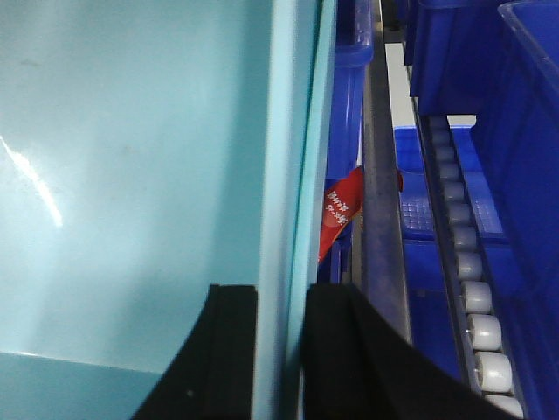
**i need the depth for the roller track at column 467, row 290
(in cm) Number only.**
42

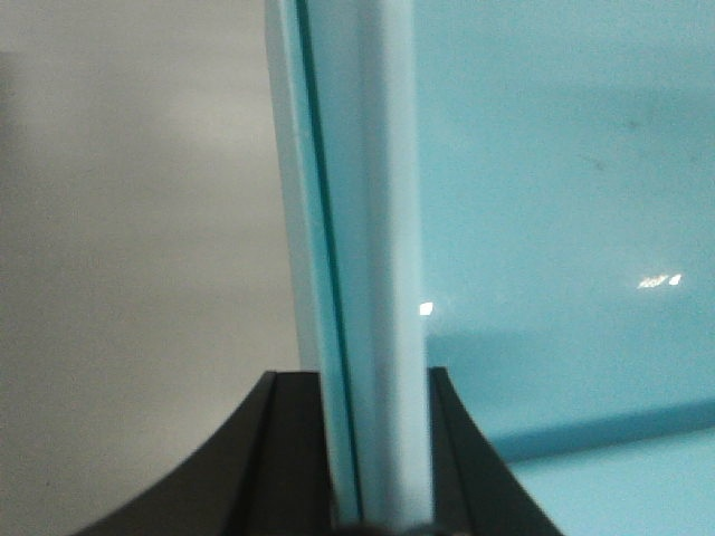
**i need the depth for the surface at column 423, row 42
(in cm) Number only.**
17

